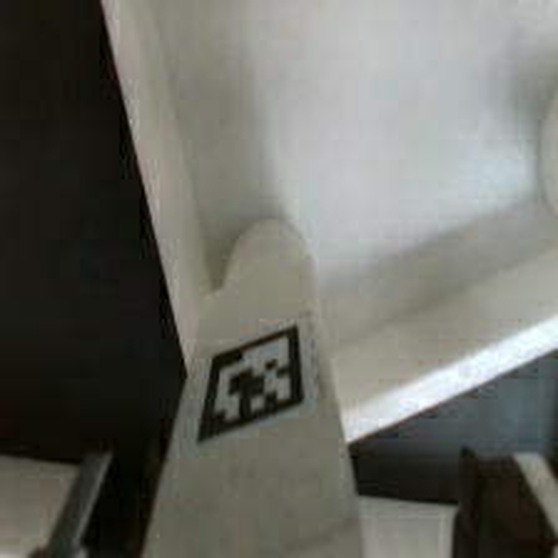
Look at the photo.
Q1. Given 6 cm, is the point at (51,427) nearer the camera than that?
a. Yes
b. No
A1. b.

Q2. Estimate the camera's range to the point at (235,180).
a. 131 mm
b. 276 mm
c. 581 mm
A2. a.

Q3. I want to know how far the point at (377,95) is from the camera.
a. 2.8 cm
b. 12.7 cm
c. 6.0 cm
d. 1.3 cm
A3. b.

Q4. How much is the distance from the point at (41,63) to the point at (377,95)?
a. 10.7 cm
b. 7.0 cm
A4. a.

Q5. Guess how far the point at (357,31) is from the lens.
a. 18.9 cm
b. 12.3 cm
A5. b.

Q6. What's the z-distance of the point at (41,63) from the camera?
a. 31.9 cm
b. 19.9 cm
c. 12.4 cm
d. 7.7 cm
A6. c.

